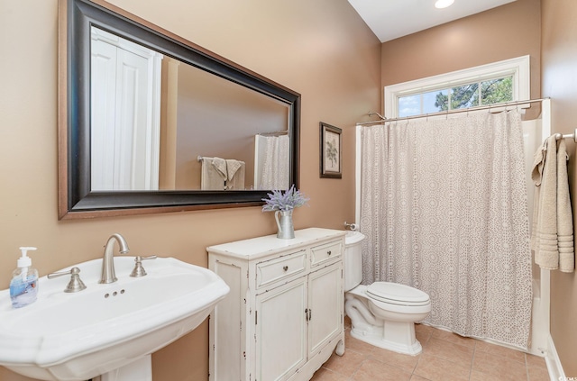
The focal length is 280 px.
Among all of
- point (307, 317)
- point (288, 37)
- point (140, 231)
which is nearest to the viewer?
point (140, 231)

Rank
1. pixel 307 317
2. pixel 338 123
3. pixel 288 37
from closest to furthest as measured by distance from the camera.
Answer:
1. pixel 307 317
2. pixel 288 37
3. pixel 338 123

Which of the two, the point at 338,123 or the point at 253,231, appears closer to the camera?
the point at 253,231

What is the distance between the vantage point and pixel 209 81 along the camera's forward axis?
151 cm

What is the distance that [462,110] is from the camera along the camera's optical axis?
247 centimetres

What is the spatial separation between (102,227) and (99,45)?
71cm

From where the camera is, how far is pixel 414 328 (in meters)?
2.32

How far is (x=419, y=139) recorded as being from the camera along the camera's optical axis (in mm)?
2633

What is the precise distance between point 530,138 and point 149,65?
2.79 meters

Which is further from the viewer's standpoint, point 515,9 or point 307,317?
point 515,9

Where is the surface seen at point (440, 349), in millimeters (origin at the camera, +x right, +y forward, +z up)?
(1166, 2174, -1225)

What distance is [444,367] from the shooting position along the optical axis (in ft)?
6.44

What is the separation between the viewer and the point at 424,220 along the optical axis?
259 centimetres

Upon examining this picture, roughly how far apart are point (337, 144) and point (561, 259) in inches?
67.8

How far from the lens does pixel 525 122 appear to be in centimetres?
233

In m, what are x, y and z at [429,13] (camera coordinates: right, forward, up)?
(1.49, 2.99, 1.86)

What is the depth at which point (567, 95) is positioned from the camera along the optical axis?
5.42 ft

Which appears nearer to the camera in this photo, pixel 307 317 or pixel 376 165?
pixel 307 317

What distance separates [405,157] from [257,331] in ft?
6.92

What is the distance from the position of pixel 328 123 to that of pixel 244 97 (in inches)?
40.4

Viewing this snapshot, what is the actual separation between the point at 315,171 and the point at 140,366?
175 centimetres

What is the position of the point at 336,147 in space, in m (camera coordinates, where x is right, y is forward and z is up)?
(0.45, 2.65, 0.40)

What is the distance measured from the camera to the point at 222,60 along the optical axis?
156 centimetres
